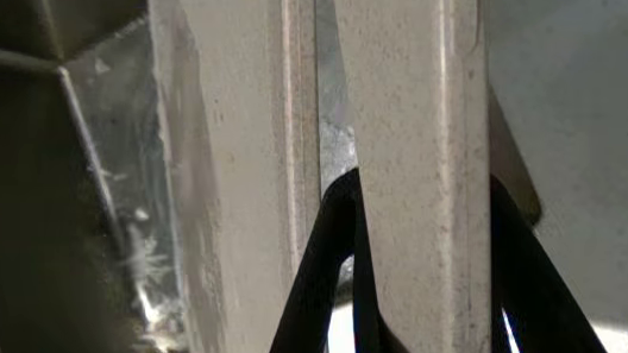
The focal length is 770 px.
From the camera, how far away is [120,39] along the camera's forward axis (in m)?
0.909

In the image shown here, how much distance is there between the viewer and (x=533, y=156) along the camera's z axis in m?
0.504

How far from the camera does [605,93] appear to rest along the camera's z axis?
48.5cm

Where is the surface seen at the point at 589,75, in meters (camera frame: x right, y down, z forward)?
(0.179, -0.065, 0.490)

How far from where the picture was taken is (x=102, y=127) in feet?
3.028

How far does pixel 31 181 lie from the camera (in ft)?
2.799

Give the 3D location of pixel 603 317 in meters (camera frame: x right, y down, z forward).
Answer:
(0.188, 0.092, 0.483)

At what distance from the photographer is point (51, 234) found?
2.786 feet

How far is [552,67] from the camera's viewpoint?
500 millimetres

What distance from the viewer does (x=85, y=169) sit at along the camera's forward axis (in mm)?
929

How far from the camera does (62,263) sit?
0.842 meters
